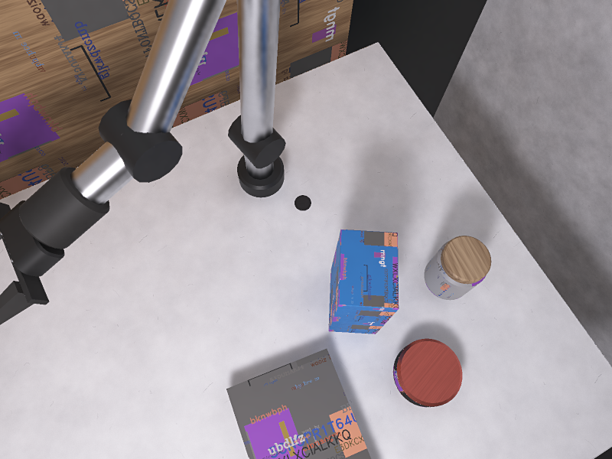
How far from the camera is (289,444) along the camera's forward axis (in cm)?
61.3

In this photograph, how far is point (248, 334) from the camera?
68.9 cm

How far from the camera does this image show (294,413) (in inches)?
24.66

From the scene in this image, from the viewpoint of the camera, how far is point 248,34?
48.2 centimetres

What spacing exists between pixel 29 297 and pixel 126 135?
0.575 feet

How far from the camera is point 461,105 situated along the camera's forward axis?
1.18 metres

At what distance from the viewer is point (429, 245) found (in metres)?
0.74

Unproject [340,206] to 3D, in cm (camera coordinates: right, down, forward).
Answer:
(5.2, -3.6, 76.3)

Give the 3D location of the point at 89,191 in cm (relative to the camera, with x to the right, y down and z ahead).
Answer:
(-20.1, -3.5, 46.3)

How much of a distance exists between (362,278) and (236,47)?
1.725 ft

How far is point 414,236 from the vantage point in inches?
29.45

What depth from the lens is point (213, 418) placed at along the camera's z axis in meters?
0.65

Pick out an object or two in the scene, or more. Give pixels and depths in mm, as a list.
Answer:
- jar [457,268]: 631 mm
- coin [302,203]: 761 mm
- box [363,281]: 552 mm
- can [428,373]: 642 mm

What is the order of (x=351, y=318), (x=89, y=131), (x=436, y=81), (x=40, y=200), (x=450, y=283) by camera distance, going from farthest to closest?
1. (x=436, y=81)
2. (x=89, y=131)
3. (x=450, y=283)
4. (x=351, y=318)
5. (x=40, y=200)

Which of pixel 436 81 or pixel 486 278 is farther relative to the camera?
pixel 436 81

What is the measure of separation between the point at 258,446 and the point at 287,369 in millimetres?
98

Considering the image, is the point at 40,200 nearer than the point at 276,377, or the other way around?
the point at 40,200

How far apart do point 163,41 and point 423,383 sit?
1.625 ft
